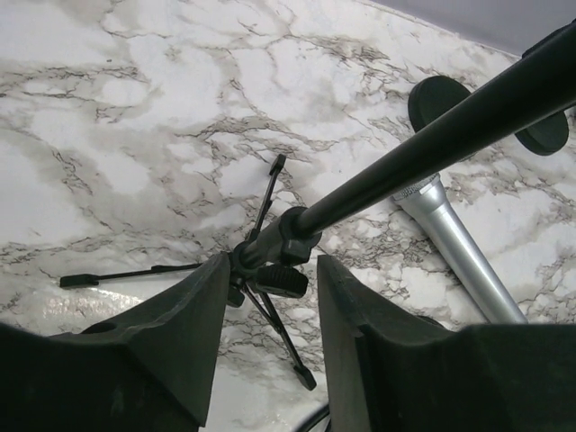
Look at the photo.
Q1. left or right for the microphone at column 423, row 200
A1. Right.

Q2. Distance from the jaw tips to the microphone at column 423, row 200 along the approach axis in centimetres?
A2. 14.8 cm.

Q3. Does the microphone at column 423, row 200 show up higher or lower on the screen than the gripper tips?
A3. Higher.

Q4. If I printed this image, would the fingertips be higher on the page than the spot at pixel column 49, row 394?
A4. Yes.

